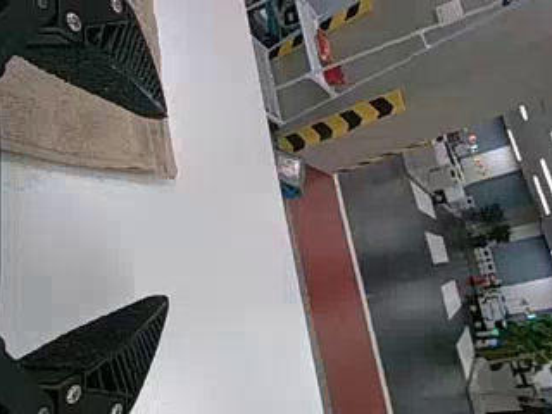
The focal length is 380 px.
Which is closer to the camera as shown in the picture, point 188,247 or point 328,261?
point 188,247

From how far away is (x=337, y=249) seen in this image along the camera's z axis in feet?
8.967

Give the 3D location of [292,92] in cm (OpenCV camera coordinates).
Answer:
(10.7, -72.1, 234.9)

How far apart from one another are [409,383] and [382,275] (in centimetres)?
99.1

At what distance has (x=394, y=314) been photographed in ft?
11.346

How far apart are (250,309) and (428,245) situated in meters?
6.526

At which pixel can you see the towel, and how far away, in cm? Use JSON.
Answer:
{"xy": [69, 125], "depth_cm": 27.2}

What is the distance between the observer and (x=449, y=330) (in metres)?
5.685

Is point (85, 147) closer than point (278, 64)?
Yes

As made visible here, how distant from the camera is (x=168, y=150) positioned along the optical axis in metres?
0.337

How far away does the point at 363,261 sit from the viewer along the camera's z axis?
10.261ft

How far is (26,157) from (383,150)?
8.646 feet

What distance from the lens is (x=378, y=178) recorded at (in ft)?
14.884

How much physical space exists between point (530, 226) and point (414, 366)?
39.316 feet

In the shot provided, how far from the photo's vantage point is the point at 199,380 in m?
0.304

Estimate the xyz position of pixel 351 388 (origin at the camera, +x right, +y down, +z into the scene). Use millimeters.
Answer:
(464, 1122, 2268)

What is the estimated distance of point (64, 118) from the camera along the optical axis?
0.886 feet

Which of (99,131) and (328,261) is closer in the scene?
(99,131)
